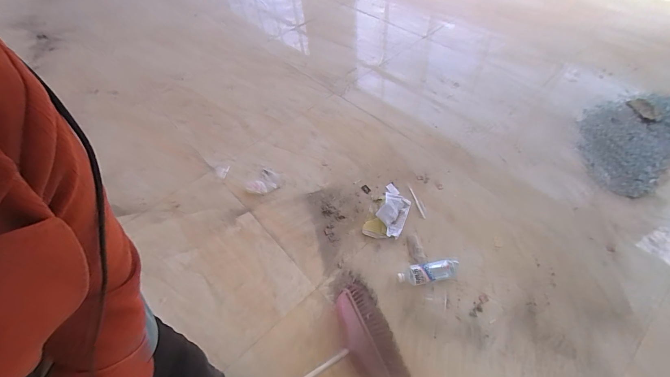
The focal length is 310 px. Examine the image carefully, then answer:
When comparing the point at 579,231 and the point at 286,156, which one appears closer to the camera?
the point at 579,231

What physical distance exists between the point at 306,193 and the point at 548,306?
0.94 meters

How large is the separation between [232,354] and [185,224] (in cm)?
55.8

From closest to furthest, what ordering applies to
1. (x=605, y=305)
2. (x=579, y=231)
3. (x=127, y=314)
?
(x=127, y=314) → (x=605, y=305) → (x=579, y=231)

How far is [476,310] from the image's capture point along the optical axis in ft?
3.26

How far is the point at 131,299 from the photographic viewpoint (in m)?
0.36

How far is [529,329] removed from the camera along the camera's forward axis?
0.96 metres

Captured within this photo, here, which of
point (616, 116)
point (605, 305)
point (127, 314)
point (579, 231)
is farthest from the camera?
point (616, 116)

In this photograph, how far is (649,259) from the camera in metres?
1.07

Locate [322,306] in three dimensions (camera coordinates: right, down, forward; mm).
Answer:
(-42, 401, 1043)

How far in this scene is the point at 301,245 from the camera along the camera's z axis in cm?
119.4

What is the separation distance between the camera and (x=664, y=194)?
1.20 meters

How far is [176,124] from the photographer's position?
1668 mm

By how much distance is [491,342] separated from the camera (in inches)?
37.22

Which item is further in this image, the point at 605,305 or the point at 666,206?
the point at 666,206

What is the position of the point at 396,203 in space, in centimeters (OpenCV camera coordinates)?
(24.4, 5.9, 121.6)

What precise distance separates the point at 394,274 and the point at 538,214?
61.6 cm

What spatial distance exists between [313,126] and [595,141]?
4.165 ft

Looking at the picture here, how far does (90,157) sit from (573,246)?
1.38 metres

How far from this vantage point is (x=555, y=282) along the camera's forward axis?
1.03m

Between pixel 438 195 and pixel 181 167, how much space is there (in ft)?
3.94

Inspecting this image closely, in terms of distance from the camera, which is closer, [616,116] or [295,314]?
[295,314]

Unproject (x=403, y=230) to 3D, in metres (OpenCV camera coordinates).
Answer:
(0.264, 0.159, 1.175)
